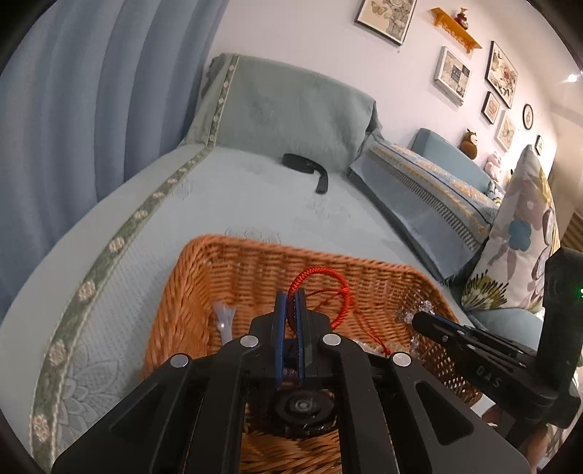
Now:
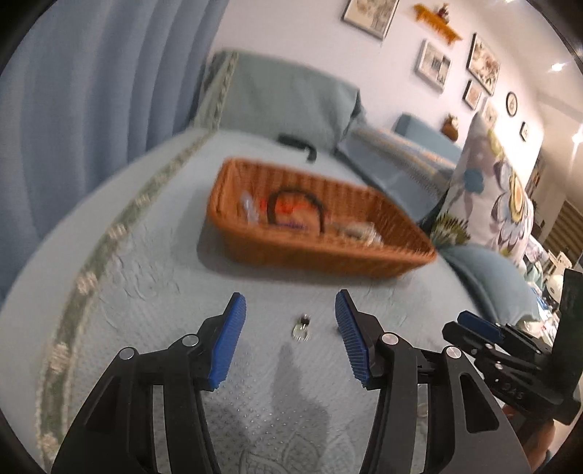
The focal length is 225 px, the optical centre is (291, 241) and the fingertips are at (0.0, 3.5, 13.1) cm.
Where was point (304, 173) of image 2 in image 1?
[316, 254]
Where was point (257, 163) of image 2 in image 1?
[240, 241]
